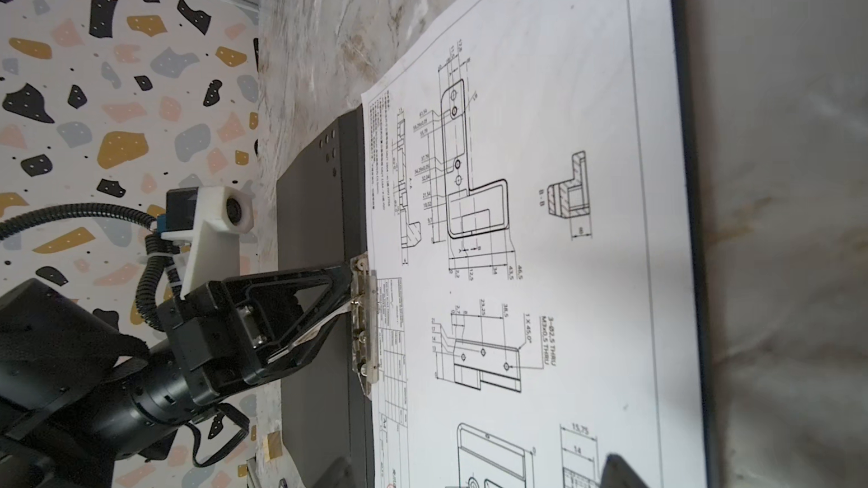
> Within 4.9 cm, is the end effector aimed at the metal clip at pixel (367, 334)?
no
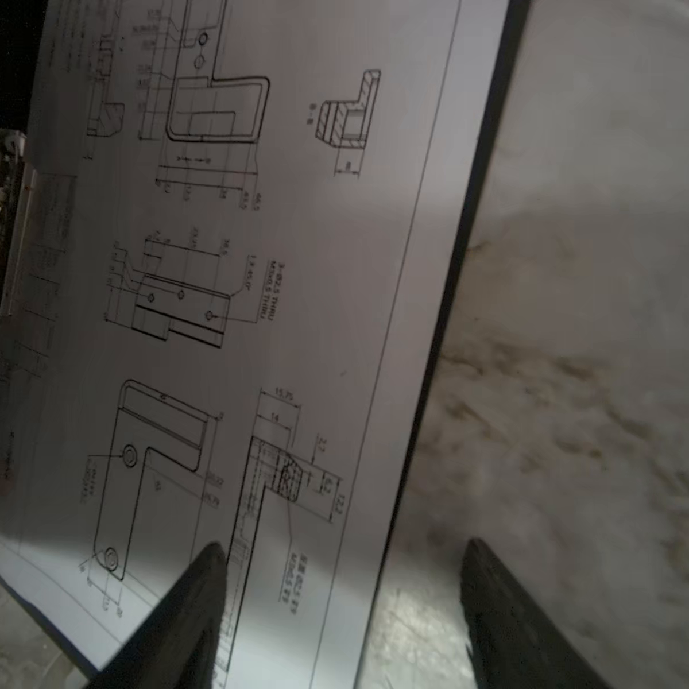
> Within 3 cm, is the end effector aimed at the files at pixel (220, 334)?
no
